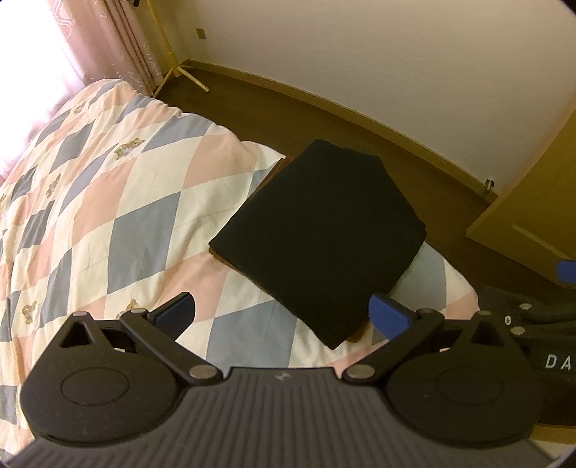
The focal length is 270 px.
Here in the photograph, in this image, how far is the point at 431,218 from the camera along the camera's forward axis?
104.8 cm

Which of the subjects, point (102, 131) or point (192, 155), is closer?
point (192, 155)

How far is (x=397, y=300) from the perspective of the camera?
0.367 meters

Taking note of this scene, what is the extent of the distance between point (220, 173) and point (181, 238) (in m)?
0.134

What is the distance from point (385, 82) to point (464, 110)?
1.202 feet

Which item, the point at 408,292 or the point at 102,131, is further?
the point at 102,131

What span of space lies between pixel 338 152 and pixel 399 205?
0.414 feet

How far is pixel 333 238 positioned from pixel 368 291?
0.275 ft

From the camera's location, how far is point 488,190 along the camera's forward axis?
0.992 m

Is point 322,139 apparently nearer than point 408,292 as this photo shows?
No

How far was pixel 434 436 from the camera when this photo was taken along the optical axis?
0.112 ft

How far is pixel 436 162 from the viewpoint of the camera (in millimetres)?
1126

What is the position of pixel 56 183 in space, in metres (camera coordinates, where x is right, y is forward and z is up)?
(-0.670, 0.571, 0.141)

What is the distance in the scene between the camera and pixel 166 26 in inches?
51.65

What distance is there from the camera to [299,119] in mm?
1348

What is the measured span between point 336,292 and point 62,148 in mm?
897

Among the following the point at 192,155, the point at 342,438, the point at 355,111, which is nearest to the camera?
the point at 342,438

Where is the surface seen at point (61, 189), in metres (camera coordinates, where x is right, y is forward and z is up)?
(-0.615, 0.550, 0.115)

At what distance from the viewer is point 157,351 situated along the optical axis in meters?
0.068

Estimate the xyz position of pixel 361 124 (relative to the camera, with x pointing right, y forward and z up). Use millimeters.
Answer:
(401, 1264, 548)

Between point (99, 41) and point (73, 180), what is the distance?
1.198 metres

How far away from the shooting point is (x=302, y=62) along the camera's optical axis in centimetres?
116.7

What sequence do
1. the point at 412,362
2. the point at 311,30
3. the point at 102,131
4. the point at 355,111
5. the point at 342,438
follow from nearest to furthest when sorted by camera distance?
the point at 342,438 < the point at 412,362 < the point at 102,131 < the point at 311,30 < the point at 355,111
